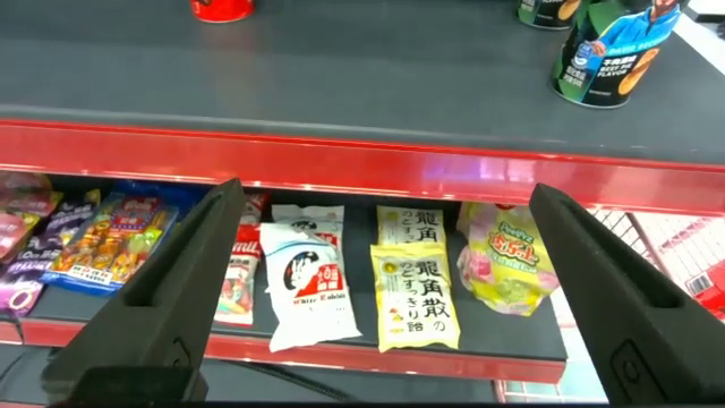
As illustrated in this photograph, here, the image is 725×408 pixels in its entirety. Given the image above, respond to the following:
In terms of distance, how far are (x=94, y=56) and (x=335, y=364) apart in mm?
501

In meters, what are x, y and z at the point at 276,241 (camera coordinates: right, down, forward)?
(-0.138, 0.051, 0.615)

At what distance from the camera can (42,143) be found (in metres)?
0.283

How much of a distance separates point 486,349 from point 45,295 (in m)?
0.726

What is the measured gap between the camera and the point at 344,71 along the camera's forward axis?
0.335 m

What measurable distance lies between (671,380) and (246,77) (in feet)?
1.092

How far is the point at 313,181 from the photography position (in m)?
0.280

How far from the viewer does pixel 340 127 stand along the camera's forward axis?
0.274m

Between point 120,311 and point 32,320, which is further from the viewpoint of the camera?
point 32,320

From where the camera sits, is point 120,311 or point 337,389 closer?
point 120,311

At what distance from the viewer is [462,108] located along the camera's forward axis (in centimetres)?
29.8

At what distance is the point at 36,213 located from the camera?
718 mm

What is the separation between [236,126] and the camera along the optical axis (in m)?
0.274

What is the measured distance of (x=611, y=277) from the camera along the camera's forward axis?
0.088 m

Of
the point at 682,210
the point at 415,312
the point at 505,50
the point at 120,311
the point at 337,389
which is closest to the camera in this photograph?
the point at 120,311

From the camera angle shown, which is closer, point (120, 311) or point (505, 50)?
point (120, 311)

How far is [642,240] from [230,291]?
0.601 metres

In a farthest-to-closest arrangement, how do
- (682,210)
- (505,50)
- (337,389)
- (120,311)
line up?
(337,389) → (505,50) → (682,210) → (120,311)

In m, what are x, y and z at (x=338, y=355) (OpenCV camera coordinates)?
(-0.036, 0.223, 0.578)

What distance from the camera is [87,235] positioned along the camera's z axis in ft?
2.172

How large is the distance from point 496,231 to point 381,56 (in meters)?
0.329

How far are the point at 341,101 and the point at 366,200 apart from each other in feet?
1.499

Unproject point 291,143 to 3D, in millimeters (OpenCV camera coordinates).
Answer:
(-50, -48, 270)
